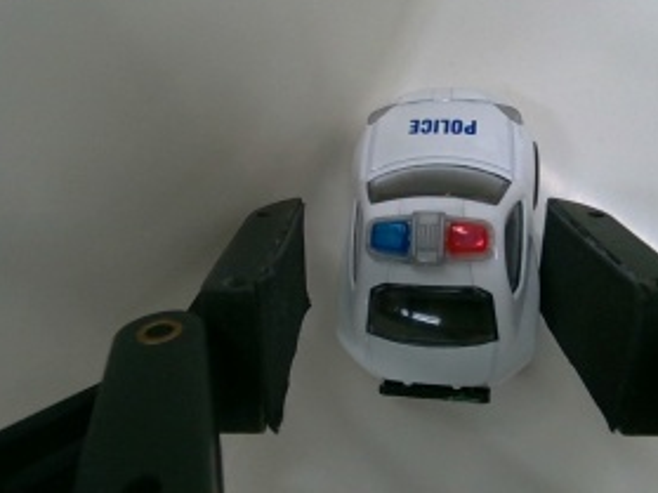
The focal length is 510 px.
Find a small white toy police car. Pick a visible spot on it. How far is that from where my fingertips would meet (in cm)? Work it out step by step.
Where the fingertips would meet: pixel (419, 239), depth ≈ 11.2 cm
Small white toy police car: pixel (439, 284), depth ≈ 8.5 cm
Forward = object depth - fingertip depth = 8.5 - 11.2 = -2.7 cm
Right of the fingertips ≈ 0.1 cm
Down from the fingertips ≈ 0.6 cm
Total distance = √(forward² + right² + down²) = √((-2.7)² + 0.1² + 0.6²) = 2.8 cm
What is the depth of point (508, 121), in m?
0.092
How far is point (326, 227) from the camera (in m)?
0.130
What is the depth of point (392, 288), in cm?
8.7
